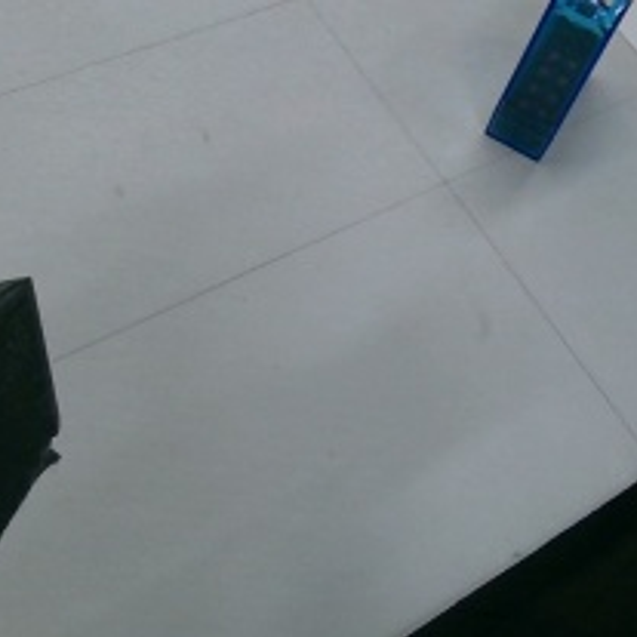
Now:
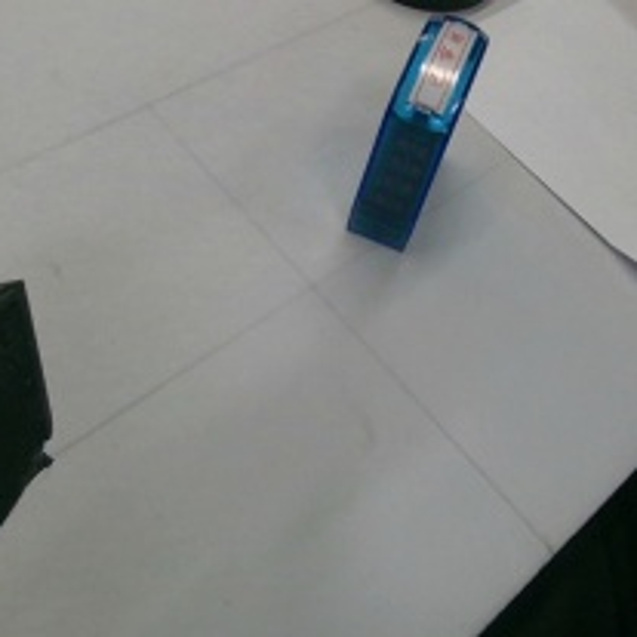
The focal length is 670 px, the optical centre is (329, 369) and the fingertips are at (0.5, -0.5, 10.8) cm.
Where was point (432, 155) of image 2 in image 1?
[582, 66]
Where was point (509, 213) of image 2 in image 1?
out of view
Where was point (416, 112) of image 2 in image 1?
[580, 5]
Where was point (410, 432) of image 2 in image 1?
[525, 329]
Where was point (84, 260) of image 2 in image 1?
[231, 129]
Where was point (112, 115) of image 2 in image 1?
[269, 1]
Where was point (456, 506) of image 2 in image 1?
[562, 405]
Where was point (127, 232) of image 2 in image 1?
[273, 109]
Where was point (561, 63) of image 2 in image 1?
out of view
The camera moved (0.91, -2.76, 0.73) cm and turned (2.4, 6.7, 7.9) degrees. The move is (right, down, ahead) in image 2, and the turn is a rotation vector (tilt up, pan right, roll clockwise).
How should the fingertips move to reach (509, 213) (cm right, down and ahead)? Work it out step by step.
Match in image 1: out of view, so can't triangulate
Depth: about 23.8 cm
Right of the camera = (x - centre x) * depth / focal length = (509 - 329) * 23.8 / 670 = 6.4 cm
Down from the camera = (y - centre y) * depth / focal length = (213 - 369) * 23.8 / 670 = -5.5 cm
Offset = (right, down, depth) - fingertips = (6.4, -5.5, 23.8) - (0.5, -0.5, 10.8) = (5.9, -5.0, 13.0) cm
Would the fingertips close on that exact spot? no
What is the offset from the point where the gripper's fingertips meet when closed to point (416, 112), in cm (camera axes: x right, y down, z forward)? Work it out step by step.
Match in image 1: (580, 5)
Lens distortion: small
With the camera's turn undone = (580, 5) rotated by (-2.4, -6.7, -7.9) degrees = (443, 27)
Parallax in y = 27 - 112 = -85 px
Pixels from centre = 27 - 369 = -342 px
Depth = (focal length * move down - pixels from centre * move ahead) / parallax = (670 * (-2.76) - (-342) * 0.73) / (-85) = (-1849.2 - (-249.66)) / (-85) = -1599.54 / (-85) = 18.8 cm
Right of the camera = (x - centre x) * depth / focal length = (416 - 329) * 18.8 / 670 = 2.4 cm
Down from the camera = (y - centre y) * depth / focal length = (112 - 369) * 18.8 / 670 = -7.2 cm
Offset = (right, down, depth) - fingertips = (2.4, -7.2, 18.8) - (0.5, -0.5, 10.8) = (1.9, -6.7, 8.0) cm
Would the fingertips close on that exact spot? no
